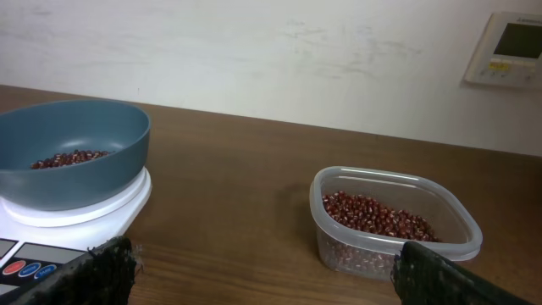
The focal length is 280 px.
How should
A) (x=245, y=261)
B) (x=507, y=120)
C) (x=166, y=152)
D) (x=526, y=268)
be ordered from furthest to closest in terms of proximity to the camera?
(x=507, y=120) → (x=166, y=152) → (x=526, y=268) → (x=245, y=261)

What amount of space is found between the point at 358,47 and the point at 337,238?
1.380ft

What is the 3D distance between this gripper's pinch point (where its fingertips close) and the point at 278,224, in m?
0.26

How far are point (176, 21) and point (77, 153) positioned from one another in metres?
0.33

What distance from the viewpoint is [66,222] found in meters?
0.27

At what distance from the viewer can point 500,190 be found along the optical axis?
468 millimetres

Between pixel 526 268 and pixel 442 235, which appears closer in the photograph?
pixel 442 235

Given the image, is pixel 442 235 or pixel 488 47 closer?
pixel 442 235

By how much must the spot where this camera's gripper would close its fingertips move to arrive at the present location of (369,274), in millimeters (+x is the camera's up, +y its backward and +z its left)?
(-89, -182, -102)

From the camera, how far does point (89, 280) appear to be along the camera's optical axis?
0.07 m

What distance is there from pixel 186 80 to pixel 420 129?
0.53 metres

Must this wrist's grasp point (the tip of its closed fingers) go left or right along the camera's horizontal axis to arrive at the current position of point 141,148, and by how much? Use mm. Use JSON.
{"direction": "left", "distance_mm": 138}

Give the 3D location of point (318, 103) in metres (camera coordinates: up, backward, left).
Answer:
(0.104, -0.598, -0.109)

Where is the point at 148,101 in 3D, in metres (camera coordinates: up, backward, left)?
(0.117, -0.637, 0.279)

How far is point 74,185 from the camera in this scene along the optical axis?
25.1 cm

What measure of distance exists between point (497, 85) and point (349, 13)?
1.088 feet

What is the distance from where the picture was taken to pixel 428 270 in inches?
3.08

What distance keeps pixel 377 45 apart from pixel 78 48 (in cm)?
63.0

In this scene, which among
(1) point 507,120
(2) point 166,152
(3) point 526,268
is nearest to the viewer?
(3) point 526,268

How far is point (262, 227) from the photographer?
1.113 feet

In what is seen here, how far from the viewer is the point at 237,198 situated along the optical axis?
0.38m

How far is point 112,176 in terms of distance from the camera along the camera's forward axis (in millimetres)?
273

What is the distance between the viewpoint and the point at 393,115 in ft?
1.95

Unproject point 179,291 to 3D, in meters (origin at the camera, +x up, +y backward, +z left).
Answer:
(-0.131, -0.257, 0.084)

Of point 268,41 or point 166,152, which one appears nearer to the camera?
point 166,152

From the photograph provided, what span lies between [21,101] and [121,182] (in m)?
0.49

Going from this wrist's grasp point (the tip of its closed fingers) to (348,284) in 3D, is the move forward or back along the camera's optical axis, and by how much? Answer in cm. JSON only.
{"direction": "forward", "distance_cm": 18.7}
